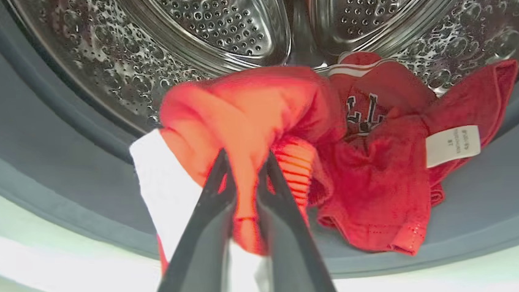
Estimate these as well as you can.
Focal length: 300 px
Question: width of the small white label, in cm? Reply in plain English.
Answer: Around 1.9 cm, I'd say.

Question: How much distance separates the camera from the small white label, in cm? Reply in plain English.
Answer: Approximately 17.4 cm.

